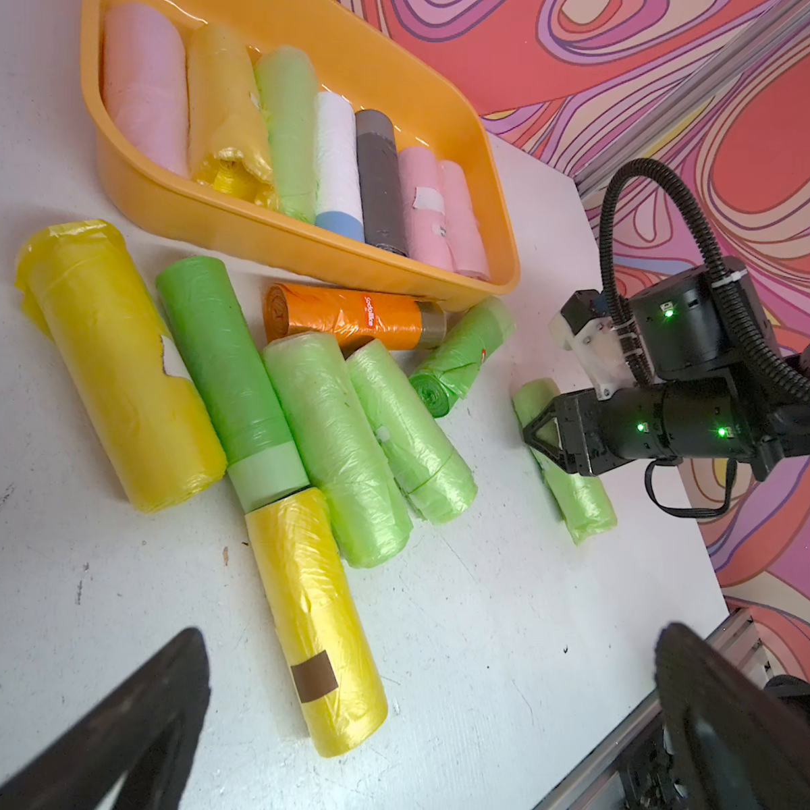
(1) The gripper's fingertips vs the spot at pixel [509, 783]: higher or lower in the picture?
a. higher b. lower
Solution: a
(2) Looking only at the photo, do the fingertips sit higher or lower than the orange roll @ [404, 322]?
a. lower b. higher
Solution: a
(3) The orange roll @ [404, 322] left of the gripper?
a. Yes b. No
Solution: a
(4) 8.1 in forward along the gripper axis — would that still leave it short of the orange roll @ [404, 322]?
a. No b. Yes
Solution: b
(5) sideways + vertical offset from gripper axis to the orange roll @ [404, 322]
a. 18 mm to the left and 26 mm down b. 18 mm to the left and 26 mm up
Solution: a
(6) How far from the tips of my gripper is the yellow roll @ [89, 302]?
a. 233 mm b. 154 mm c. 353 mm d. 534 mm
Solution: a
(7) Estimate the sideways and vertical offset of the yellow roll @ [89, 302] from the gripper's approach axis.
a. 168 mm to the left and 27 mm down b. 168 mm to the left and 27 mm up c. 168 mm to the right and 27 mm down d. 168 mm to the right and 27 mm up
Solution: b
